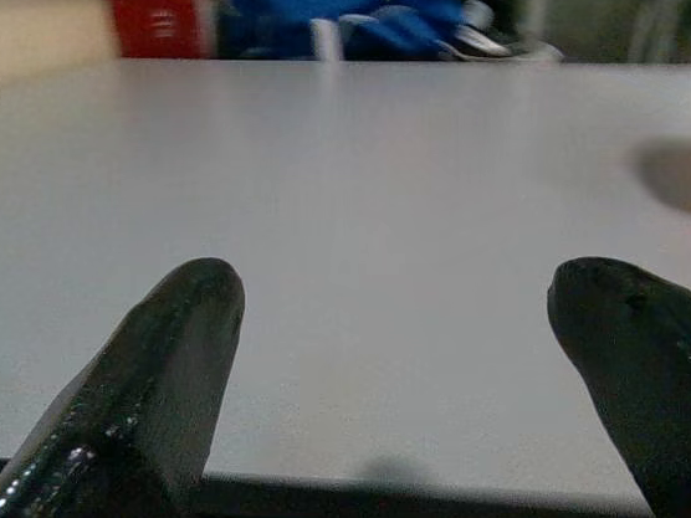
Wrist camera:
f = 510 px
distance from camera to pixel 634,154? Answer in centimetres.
35.0cm
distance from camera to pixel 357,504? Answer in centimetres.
13.7cm
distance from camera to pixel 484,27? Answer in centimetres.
103.0cm
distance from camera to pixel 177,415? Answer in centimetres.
6.9cm
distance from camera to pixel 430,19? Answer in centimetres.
81.1cm
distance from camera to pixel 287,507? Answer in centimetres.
13.9cm
